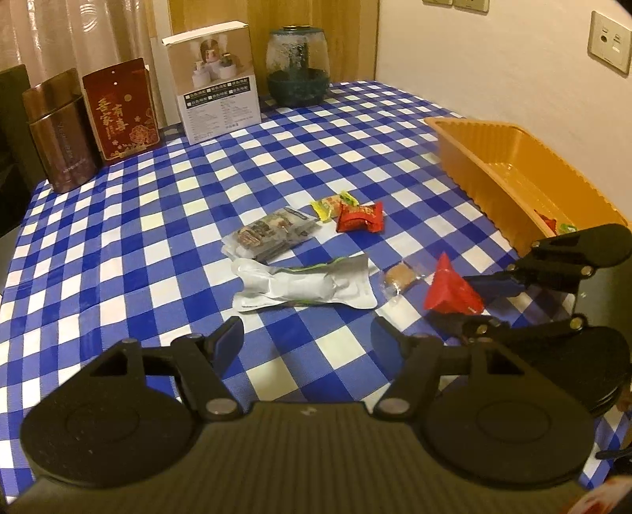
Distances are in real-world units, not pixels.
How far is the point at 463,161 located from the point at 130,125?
0.49 metres

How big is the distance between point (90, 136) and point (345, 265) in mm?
460

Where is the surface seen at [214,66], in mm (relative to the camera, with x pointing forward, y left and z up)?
(375, 143, 282)

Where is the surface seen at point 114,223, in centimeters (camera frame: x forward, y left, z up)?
(30.4, 23.6, 3.2)

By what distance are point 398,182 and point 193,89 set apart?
1.098 feet

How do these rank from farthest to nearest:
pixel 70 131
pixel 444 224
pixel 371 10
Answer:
pixel 371 10, pixel 70 131, pixel 444 224

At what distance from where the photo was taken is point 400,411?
5.6 cm

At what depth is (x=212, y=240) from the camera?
284mm

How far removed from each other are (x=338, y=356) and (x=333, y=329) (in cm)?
2.3

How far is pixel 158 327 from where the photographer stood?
21.3 centimetres

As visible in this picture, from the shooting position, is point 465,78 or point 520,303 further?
point 465,78

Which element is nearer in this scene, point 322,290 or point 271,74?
point 322,290

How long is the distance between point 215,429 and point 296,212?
245 millimetres

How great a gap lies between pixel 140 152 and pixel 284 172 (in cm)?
27.4

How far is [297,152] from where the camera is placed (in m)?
0.40

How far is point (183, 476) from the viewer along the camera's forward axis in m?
0.04

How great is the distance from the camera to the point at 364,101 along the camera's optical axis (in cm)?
56.3

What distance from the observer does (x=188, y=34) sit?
349mm

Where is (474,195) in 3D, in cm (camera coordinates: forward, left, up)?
(30.9, -20.0, 6.5)

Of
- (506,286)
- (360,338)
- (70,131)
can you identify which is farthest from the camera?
(70,131)

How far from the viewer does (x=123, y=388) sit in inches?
2.28

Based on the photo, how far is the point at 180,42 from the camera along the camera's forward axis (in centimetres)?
32.4

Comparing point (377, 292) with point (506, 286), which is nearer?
point (506, 286)
